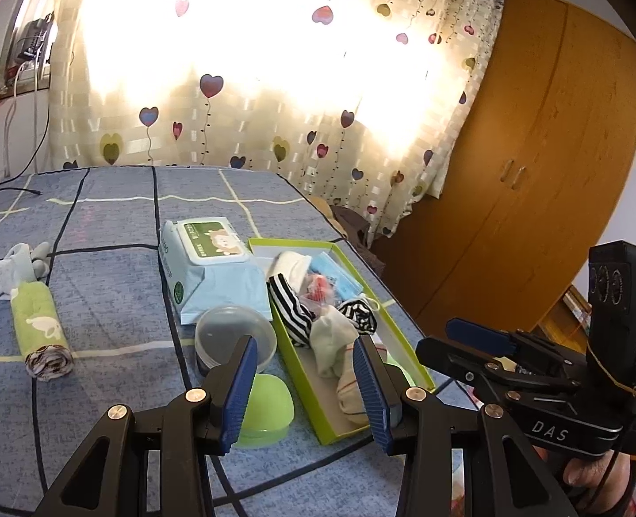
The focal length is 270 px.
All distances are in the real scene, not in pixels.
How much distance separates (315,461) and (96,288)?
301mm

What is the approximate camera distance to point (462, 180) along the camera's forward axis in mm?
936

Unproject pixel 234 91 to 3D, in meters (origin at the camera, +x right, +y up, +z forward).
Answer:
(-0.202, 0.424, 0.569)

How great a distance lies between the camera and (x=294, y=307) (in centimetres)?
29.2

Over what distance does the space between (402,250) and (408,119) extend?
56.4 cm

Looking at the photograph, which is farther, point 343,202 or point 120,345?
point 343,202

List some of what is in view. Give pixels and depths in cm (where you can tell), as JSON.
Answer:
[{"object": "rolled towel", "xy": [41, 331]}, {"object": "bed", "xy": [119, 286], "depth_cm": 25.6}]

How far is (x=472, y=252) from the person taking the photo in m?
0.922

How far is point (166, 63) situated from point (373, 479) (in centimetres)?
81.1

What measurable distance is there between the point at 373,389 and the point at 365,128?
95.7cm

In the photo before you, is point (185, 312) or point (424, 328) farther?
point (424, 328)

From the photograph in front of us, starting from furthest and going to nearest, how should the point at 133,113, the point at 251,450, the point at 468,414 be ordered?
the point at 133,113, the point at 251,450, the point at 468,414

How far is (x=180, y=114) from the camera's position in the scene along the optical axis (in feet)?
1.769

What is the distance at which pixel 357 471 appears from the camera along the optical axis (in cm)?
19.5

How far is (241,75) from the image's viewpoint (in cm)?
54.6

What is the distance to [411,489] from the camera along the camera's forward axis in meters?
0.041

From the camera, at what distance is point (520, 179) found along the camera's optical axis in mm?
739

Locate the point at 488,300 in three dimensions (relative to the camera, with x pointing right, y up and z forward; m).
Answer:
(0.644, -0.149, 0.870)
